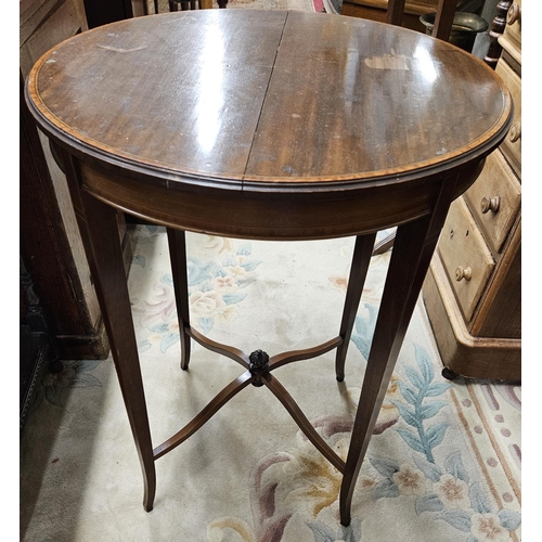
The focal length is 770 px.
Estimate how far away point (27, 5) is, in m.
1.317
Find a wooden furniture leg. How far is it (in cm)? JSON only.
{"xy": [114, 313], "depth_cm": 115.4}
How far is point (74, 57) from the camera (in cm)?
112.9
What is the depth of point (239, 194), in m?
0.892
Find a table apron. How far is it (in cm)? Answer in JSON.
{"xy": [271, 204], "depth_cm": 91.7}
